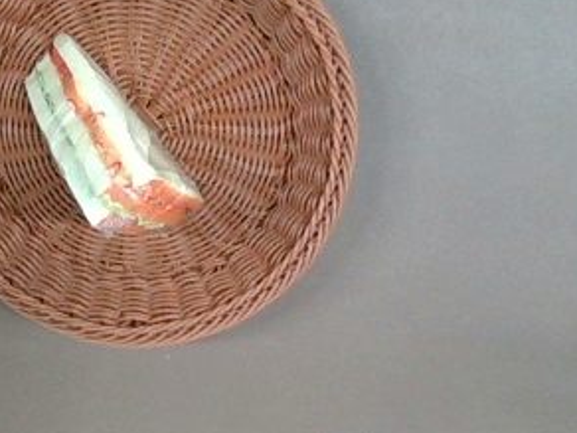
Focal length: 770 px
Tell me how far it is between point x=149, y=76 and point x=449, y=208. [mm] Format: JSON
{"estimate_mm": 235}
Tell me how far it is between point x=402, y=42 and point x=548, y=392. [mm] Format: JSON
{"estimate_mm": 282}
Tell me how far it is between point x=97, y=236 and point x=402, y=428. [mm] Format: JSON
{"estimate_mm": 273}
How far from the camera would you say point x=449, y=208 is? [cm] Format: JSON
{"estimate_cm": 57.8}
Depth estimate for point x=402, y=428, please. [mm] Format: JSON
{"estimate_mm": 606}
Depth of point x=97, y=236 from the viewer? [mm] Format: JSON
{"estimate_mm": 546}
